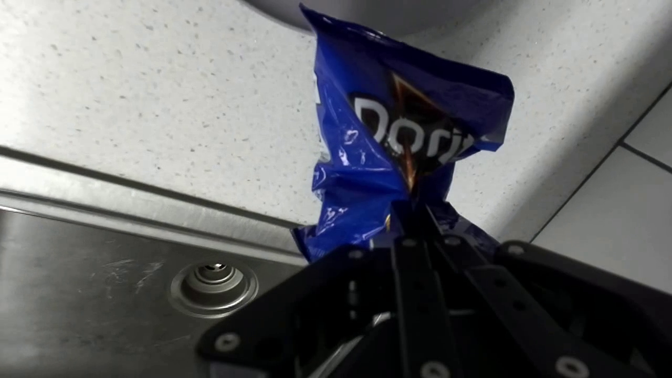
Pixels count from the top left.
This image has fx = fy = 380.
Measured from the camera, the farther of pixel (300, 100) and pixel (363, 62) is pixel (300, 100).
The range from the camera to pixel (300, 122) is 283 mm.
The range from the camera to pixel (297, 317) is 97 mm.
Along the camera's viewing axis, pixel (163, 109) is 252 mm out.
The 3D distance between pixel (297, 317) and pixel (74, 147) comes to 230 mm.
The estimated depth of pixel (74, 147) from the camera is 250 mm.
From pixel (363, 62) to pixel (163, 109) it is 165 mm.
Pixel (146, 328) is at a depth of 532 mm.
